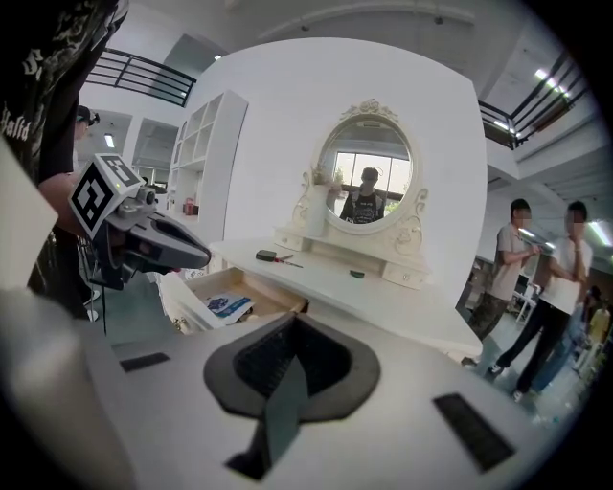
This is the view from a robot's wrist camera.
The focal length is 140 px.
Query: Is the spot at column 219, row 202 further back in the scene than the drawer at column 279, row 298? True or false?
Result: True.
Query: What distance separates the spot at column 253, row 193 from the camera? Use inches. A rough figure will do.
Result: 39 inches.
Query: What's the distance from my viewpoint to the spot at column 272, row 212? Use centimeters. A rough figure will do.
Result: 92 centimeters.
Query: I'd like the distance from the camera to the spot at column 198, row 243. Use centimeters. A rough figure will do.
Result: 18 centimeters.
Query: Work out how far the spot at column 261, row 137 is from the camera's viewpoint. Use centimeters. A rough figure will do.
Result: 92 centimeters.
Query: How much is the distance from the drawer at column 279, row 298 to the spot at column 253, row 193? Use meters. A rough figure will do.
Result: 0.81 meters.
